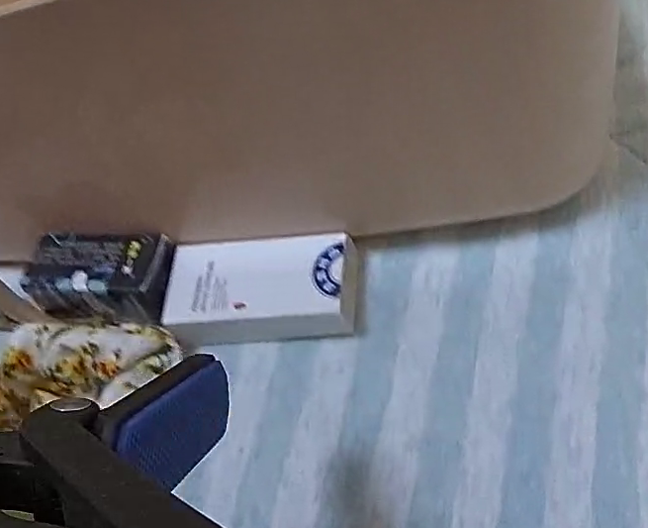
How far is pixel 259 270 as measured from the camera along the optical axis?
0.232 meters

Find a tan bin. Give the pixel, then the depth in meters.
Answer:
[275, 52], 0.177 meters

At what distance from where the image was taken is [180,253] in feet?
0.804

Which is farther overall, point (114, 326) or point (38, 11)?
point (114, 326)

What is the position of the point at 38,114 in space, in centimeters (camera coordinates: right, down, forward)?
(-8.5, -4.1, 20.2)

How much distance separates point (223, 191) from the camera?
0.733 ft

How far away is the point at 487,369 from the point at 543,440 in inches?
1.09

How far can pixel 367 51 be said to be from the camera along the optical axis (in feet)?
0.573

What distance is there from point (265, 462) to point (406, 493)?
42mm

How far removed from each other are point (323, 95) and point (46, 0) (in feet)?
0.250

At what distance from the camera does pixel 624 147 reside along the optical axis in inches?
9.46

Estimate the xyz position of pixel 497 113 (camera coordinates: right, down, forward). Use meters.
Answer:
(0.046, -0.040, 0.190)

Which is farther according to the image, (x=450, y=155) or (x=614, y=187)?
(x=614, y=187)

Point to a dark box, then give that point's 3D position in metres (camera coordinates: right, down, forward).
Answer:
(102, 265), at (-0.074, 0.002, 0.239)

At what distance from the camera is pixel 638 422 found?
0.187 meters

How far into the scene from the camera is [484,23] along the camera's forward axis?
0.165 m

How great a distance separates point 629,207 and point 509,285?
49 millimetres

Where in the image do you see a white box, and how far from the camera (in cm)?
[265,290], 22.7 cm

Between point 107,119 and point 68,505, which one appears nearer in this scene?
point 68,505

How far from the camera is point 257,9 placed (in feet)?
0.542
